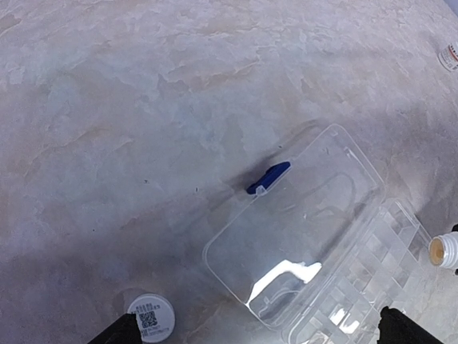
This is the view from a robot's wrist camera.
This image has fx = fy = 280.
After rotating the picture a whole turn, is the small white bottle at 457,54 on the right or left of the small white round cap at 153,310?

Right

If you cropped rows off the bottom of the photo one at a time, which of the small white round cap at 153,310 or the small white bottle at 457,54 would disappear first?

The small white round cap

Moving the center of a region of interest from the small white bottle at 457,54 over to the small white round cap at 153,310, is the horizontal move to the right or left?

Left

